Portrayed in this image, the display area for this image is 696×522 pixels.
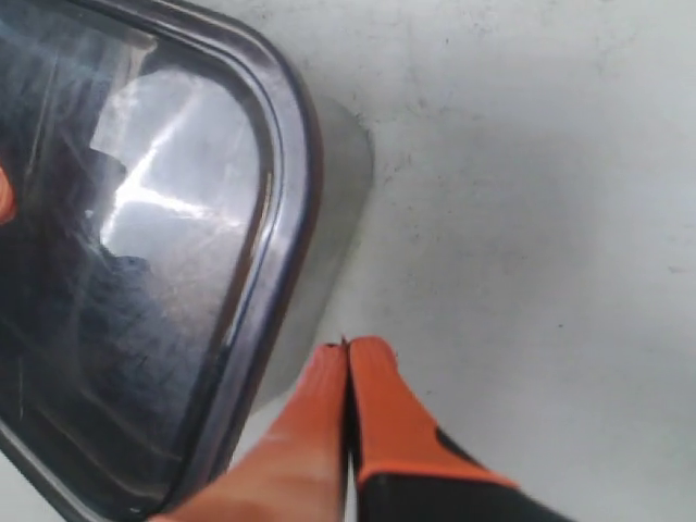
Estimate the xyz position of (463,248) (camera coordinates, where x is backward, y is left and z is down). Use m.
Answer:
(-0.183, -0.040, 0.003)

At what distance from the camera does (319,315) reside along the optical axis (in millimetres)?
214

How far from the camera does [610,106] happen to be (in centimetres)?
16.0

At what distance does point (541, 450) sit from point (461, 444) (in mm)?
26

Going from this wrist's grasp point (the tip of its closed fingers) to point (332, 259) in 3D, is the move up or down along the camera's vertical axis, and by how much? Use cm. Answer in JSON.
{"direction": "up", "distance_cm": 2.6}

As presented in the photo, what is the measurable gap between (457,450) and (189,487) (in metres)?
0.109

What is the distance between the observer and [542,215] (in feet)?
0.559

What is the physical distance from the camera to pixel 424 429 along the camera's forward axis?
8.1cm

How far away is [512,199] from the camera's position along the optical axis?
0.174 meters

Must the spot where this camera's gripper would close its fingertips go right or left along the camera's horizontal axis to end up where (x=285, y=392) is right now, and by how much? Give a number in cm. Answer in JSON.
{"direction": "left", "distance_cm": 2.7}

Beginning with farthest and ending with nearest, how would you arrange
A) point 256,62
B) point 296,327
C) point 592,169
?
point 296,327, point 592,169, point 256,62

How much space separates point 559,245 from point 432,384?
0.215 feet

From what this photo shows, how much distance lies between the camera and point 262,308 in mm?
141

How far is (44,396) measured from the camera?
0.194 metres

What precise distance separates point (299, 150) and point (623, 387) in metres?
0.119

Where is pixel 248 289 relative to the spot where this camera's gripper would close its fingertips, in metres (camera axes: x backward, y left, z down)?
(-0.024, 0.028, -0.020)

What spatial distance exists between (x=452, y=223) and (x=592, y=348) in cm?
5.8

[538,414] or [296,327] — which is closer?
[538,414]

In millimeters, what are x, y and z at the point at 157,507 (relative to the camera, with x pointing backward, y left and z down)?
(-165, 58, 81)

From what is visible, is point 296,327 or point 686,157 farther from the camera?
point 296,327

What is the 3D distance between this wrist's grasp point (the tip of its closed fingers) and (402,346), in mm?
78

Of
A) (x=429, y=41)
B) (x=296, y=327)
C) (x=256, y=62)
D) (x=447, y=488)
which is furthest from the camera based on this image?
(x=296, y=327)

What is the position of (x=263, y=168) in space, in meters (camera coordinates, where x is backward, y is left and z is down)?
(-0.140, 0.022, -0.019)

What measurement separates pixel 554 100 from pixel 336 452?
5.29 inches

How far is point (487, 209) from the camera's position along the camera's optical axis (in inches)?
7.02

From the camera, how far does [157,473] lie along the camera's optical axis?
0.167 meters

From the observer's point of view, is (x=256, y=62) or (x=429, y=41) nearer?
(x=256, y=62)
